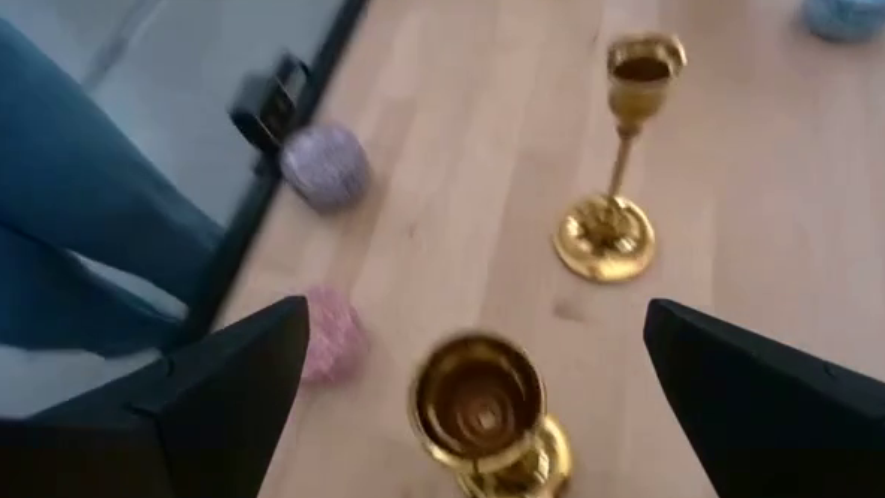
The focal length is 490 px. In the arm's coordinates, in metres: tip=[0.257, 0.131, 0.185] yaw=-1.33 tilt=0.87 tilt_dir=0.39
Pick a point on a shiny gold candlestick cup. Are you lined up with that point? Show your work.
Shiny gold candlestick cup: at (485, 426)
Spot straight below the gripper: (504, 390)
Error right in the image ≈ -0.008 m
Error up in the image ≈ -0.012 m
Image right, in the arm's axes = (cos(yaw), sin(yaw)) = (cos(-1.33), sin(-1.33)) = (0.238, -0.971)
Image up, in the arm's axes = (-sin(yaw), cos(yaw)) = (0.971, 0.238)
Move = error right × image right + error up × image up = -0.008 × (0.238, -0.971) + (-0.012) × (0.971, 0.238) = (-0.014, 0.005) m
New position = tip + move = (0.257, 0.131) + (-0.014, 0.005) = (0.243, 0.136) m
Distance to move = √((-0.014)² + 0.005²) = 0.015 m
Lined up (within 0.02 m)? 0.015 < 0.02, so yes
